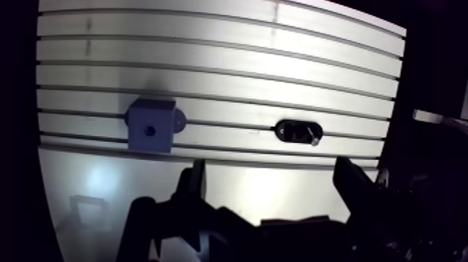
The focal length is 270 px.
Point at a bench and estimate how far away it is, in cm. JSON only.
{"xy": [230, 83], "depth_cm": 49.1}
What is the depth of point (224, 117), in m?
0.511
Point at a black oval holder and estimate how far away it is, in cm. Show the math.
Pixel: (282, 130)
Opposite edges: (296, 143), (299, 120)
Size in the image = √((299 − 296)² + (143 − 120)²) = 23 px
Actual size ≈ 4.6 cm
Distance from the camera = focal length × actual size ÷ size in the image = 270 × 4.6 ÷ 23 = 54.0 cm
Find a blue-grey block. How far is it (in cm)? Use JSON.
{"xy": [150, 125], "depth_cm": 43.0}
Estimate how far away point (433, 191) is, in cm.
193.3
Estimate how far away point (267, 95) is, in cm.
50.6
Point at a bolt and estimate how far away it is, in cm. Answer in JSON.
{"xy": [315, 141], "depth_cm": 51.5}
